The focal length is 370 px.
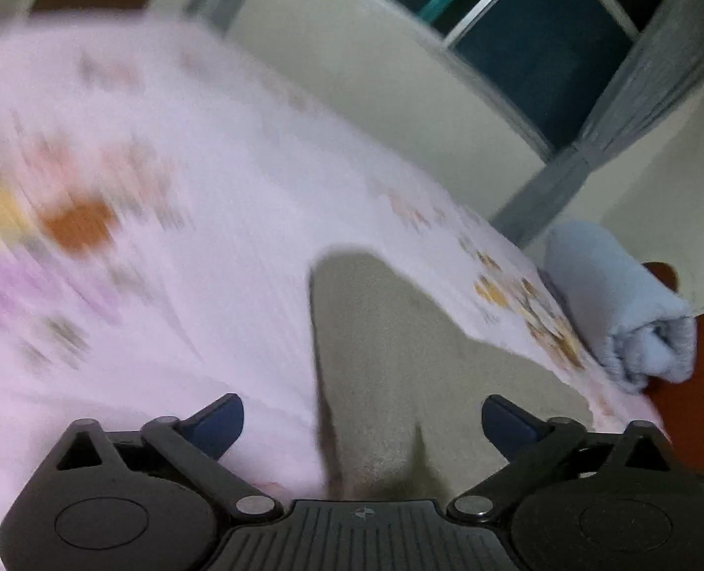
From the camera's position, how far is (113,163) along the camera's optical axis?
0.274 m

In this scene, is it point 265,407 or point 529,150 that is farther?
point 529,150

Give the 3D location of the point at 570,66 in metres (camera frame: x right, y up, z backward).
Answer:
(1.008, 1.064, -1.306)

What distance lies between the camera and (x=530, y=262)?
52.07 inches

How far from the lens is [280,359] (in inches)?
9.69

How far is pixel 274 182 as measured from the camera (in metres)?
0.438

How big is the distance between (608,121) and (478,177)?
72.5cm

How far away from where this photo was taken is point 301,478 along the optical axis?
17.8 cm

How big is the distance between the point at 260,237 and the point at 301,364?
0.454 feet

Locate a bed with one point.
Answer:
[176,273]

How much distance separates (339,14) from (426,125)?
613 mm

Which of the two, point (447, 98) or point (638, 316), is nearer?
point (638, 316)

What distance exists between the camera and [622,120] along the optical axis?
4.213ft

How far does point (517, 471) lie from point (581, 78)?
6.405 ft

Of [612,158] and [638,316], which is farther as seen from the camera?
[612,158]

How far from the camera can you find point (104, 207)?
9.32 inches

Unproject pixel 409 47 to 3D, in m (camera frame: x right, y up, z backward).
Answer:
(0.223, 0.990, -1.295)

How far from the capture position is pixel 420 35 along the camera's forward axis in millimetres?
1272

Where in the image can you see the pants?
[380,363]
